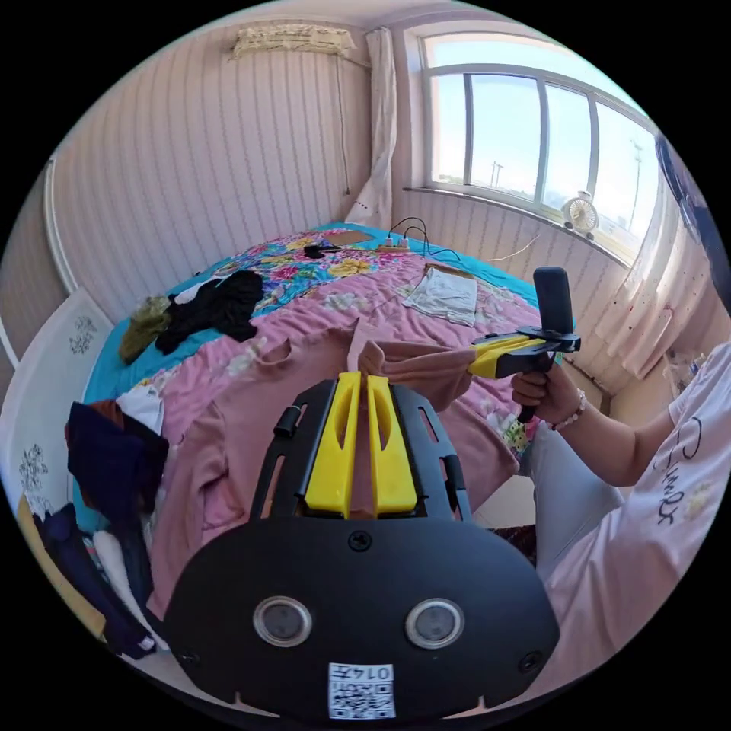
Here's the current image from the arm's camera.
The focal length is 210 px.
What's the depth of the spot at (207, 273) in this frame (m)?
Around 1.081 m.
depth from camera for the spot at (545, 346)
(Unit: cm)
Looks like 17.2 cm.
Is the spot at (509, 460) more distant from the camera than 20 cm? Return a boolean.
true
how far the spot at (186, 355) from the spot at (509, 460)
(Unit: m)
Estimated: 0.972 m.
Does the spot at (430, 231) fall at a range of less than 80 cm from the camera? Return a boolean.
false
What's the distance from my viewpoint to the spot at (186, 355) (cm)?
57.7 cm from the camera.
